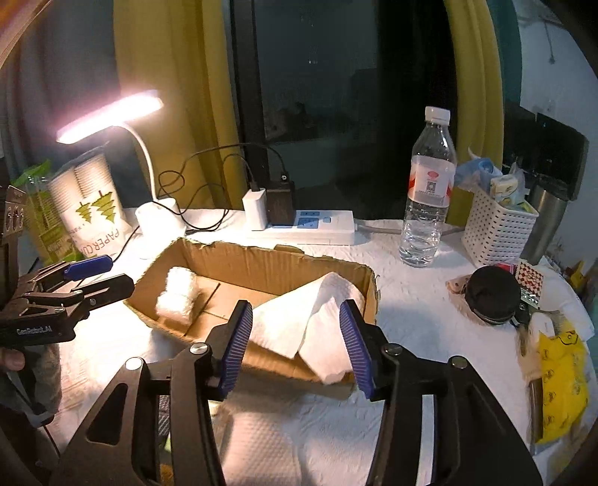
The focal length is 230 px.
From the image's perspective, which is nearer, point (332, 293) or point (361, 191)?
point (332, 293)

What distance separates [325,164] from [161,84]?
22.96 inches

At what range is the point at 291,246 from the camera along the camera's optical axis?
0.254m

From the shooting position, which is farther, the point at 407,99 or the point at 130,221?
the point at 407,99

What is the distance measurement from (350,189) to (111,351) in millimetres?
841

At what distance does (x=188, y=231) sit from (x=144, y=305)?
215 millimetres

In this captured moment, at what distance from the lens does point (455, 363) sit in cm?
6.1

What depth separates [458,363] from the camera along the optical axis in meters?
0.060

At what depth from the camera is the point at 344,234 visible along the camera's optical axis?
1.179 ft

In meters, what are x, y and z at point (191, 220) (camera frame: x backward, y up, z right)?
(-0.462, 0.054, -0.225)

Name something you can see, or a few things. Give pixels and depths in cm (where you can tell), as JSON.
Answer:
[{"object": "open cardboard box", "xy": [262, 265], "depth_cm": 27.2}, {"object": "water bottle", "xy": [428, 194]}, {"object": "white paper towel", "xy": [318, 325], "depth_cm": 19.7}, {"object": "white basket", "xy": [497, 232]}, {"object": "black round case", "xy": [493, 295]}, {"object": "yellow packet", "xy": [561, 381]}]

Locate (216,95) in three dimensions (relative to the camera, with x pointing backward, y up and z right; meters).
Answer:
(-0.422, 0.340, -0.178)

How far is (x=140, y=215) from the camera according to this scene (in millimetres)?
367

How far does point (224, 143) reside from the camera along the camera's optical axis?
0.508m

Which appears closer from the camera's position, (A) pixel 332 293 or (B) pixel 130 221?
(A) pixel 332 293

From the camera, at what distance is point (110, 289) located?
0.416ft

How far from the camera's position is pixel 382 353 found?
0.243ft

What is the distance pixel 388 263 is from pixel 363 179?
557 mm
